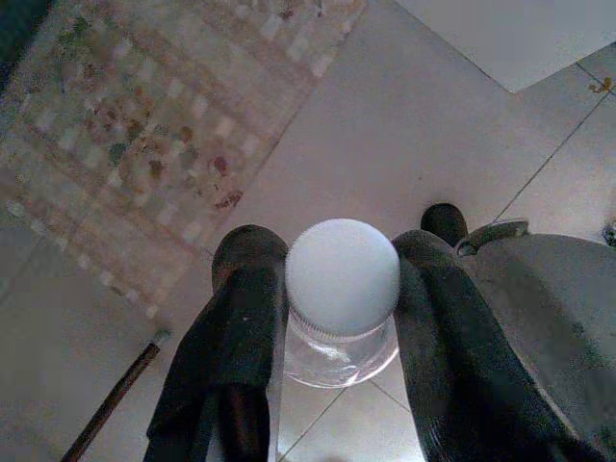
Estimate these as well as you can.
point (254, 157) distance from lens (meters) = 0.653
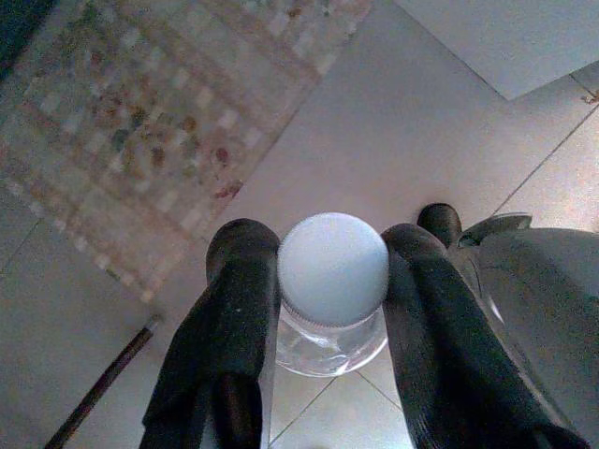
point (177, 216) distance from lens (meters) = 0.686
